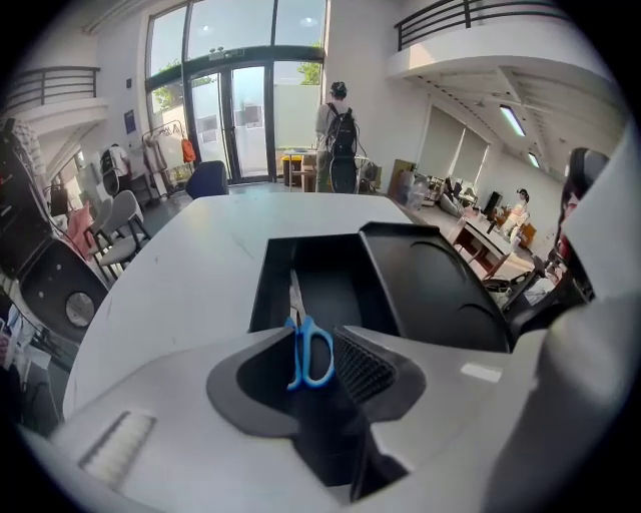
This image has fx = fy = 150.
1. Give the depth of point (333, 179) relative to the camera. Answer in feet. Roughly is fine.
5 ft
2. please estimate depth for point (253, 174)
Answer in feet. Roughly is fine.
10 ft
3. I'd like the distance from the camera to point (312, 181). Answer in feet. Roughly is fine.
8 ft
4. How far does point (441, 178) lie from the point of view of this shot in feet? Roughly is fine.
12 ft
